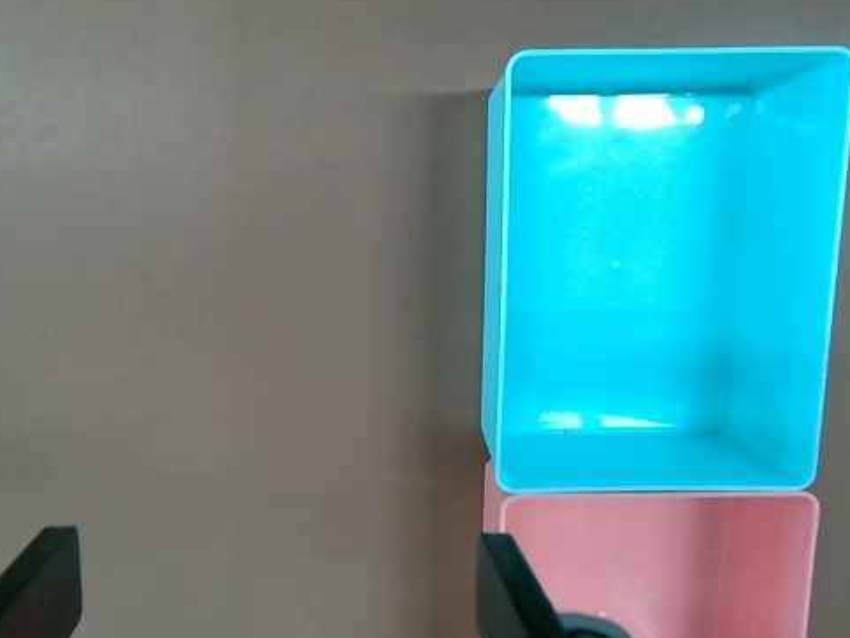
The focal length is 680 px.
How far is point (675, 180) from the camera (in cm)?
57.4
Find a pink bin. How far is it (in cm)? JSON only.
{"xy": [701, 573], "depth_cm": 62.1}
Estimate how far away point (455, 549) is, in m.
0.621
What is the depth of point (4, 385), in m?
0.606
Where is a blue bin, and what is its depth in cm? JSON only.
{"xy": [666, 208], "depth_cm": 57.7}
